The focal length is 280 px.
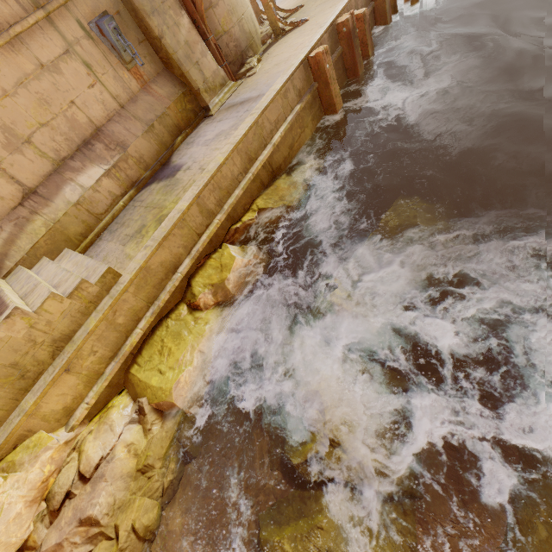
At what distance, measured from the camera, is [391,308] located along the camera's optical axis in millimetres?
4281

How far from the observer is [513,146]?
561cm

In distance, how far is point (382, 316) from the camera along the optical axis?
13.9 ft

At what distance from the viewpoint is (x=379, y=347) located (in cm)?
401

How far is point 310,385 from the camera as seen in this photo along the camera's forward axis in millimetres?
3998

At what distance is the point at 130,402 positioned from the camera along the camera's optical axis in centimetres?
466

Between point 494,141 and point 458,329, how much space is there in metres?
4.70

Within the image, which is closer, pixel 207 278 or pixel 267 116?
pixel 207 278

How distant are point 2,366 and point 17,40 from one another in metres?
5.73

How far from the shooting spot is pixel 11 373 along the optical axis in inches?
148

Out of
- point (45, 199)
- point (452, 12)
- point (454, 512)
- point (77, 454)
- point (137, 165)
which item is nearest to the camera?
point (454, 512)

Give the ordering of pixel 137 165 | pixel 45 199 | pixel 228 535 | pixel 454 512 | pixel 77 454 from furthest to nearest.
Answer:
pixel 137 165
pixel 45 199
pixel 77 454
pixel 228 535
pixel 454 512

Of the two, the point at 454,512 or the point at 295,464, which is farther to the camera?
the point at 295,464

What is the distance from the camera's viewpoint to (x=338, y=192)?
7164 mm

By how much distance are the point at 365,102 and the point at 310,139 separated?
9.22 feet

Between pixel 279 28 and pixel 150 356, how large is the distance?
1017cm

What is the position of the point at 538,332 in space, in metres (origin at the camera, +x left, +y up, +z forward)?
(-3.40, -0.73, 3.58)

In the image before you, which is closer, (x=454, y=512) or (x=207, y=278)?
(x=454, y=512)

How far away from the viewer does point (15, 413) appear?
3807mm

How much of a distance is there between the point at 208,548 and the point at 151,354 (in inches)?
110

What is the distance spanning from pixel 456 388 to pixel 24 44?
907 cm

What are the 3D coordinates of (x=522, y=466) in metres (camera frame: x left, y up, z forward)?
(-2.56, -1.98, 2.87)

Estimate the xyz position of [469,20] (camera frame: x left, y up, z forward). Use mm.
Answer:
(-6314, 8339, 9000)
